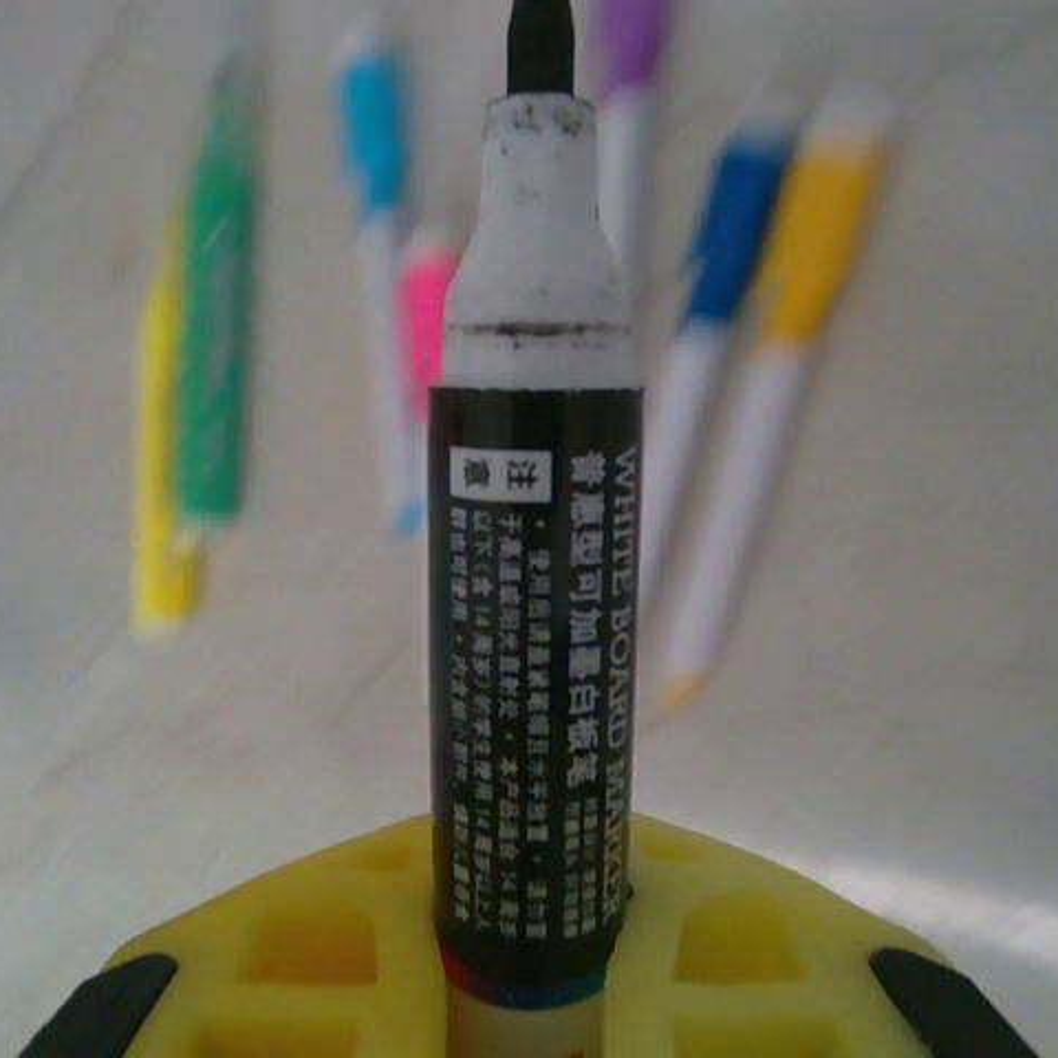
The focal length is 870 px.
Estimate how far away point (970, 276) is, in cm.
14.8
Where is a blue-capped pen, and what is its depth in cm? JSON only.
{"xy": [748, 175], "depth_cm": 15.3}
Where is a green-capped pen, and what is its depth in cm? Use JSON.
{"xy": [223, 170], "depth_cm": 22.0}
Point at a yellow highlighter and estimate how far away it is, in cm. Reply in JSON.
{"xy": [836, 170], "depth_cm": 14.7}
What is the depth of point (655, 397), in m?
0.177
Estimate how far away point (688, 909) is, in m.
0.069
